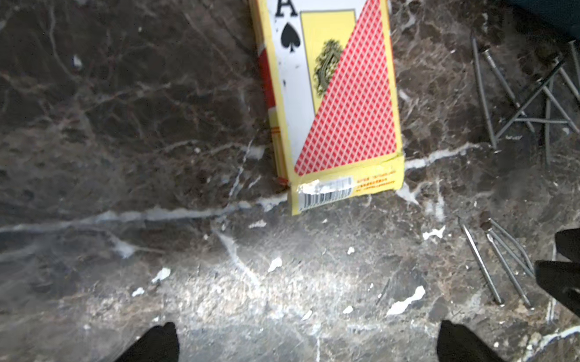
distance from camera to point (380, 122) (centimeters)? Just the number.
14.7
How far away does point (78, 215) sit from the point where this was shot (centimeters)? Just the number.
13.1
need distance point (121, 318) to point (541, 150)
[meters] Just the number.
0.287
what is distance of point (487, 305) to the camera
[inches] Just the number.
8.3
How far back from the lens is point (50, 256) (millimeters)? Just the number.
130
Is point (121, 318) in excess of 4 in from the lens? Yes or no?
Yes
